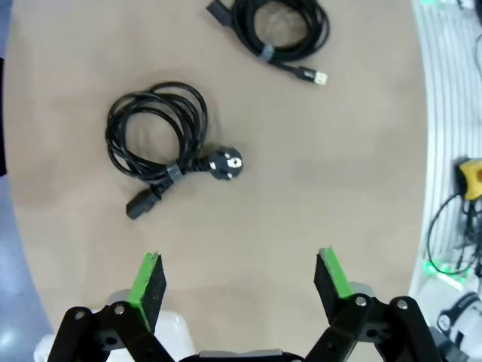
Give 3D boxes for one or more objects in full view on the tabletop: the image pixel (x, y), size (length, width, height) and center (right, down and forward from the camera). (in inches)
1. black power cord: [190, 126], [5.4, 5.0, 1.3], [-3.3, -1.7, 11.0] in

